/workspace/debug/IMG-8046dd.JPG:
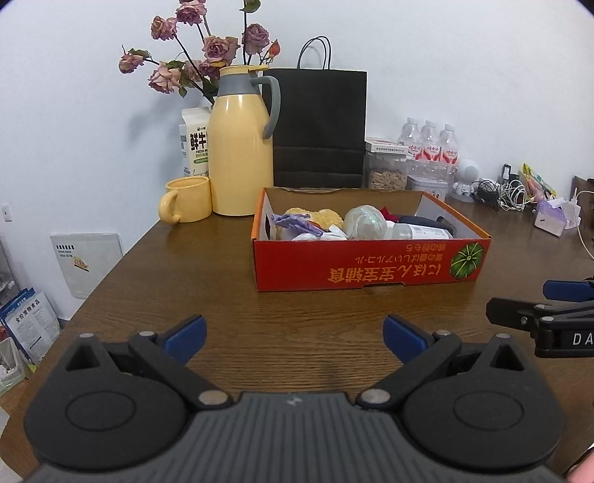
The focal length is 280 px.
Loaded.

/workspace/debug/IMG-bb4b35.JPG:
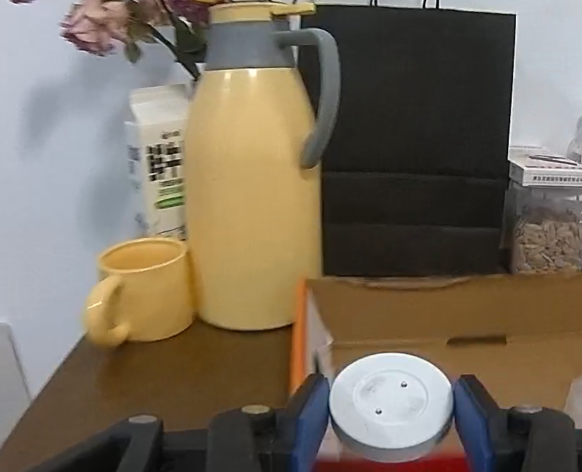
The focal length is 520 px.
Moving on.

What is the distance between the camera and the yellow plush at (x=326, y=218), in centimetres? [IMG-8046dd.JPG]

about 42.1 centimeters

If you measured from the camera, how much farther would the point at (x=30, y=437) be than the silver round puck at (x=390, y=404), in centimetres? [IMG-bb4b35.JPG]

about 22.6 centimeters

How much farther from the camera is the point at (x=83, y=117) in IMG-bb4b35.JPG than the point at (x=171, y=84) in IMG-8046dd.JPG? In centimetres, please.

26.6 centimeters

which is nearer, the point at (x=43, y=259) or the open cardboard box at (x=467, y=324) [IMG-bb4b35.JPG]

the open cardboard box at (x=467, y=324)

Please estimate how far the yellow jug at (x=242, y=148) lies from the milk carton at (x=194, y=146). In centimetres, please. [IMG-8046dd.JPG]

about 15.0 centimeters

